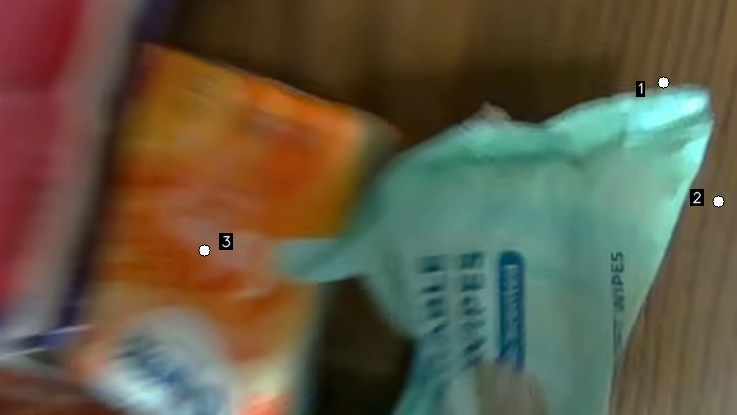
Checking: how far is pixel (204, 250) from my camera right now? 149 mm
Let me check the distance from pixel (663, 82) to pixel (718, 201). 27 mm
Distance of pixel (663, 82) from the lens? 140 mm
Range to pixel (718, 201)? 137 mm
